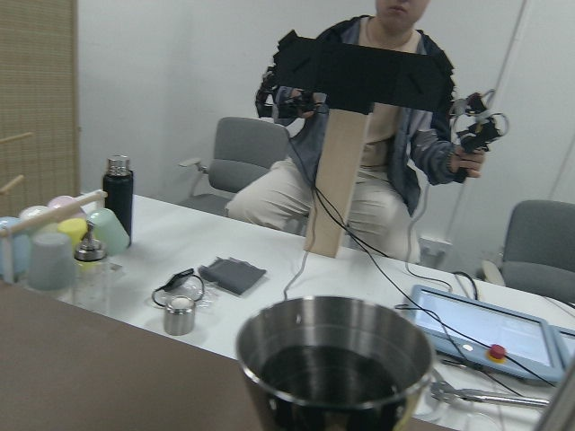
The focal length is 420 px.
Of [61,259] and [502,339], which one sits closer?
[61,259]

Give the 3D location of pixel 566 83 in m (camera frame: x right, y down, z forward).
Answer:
(1.335, -0.643, 1.992)

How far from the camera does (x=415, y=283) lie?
3.535ft

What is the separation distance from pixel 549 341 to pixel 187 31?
2299mm

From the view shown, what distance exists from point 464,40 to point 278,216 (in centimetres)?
143.2

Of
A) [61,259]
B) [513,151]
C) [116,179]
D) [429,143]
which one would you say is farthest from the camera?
[513,151]

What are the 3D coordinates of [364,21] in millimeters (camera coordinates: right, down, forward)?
(246, -635, 1351)

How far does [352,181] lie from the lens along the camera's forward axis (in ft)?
3.537

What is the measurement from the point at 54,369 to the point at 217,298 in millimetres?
398

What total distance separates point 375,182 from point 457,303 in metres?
0.612

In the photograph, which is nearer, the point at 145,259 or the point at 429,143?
the point at 145,259

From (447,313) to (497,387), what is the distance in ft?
0.609

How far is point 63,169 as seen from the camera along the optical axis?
1869 mm

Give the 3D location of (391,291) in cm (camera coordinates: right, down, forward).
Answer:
(25.3, 18.0, 102.4)

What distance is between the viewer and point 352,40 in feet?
4.461

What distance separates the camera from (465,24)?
2046mm

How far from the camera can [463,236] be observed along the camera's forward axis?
7.693 feet

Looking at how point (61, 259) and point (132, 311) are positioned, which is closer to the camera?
point (61, 259)

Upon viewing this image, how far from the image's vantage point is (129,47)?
249.6cm

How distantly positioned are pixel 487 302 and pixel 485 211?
1.388 metres

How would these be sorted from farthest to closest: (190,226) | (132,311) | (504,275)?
(504,275), (190,226), (132,311)

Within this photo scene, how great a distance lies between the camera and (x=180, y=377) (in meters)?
0.531

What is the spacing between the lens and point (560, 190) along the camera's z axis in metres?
2.144
